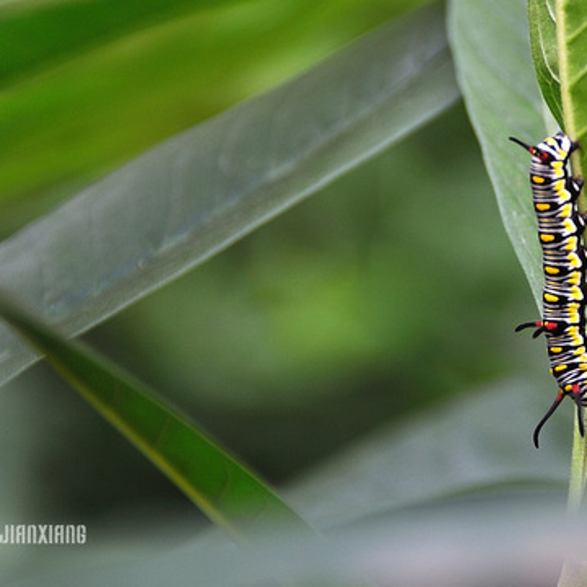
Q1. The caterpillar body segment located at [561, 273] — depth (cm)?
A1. 18.7 centimetres

